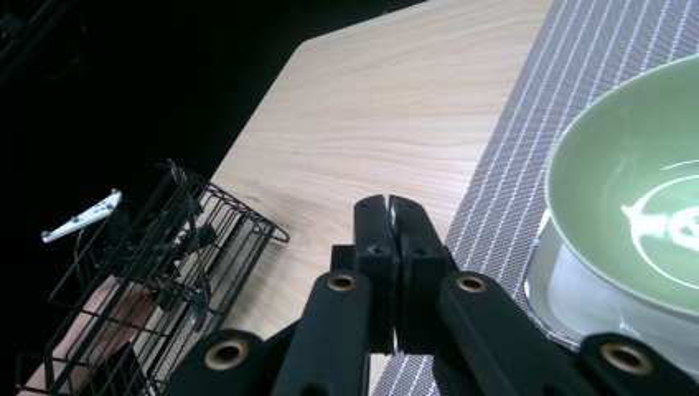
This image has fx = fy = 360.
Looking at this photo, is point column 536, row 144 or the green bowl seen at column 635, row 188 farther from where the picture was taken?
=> point column 536, row 144
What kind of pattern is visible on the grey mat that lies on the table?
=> The grey mat has a woven texture with light, broken lines running along it.
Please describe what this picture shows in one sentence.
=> The picture shows a black gripper above a light wooden table, with a pale green bowl near a grey woven mat on the right and a black wire basket on the left.
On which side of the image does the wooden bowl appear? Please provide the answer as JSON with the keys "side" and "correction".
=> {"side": "right", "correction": "The bowl does not appear to be wooden; it has a smooth, glossy surface."}
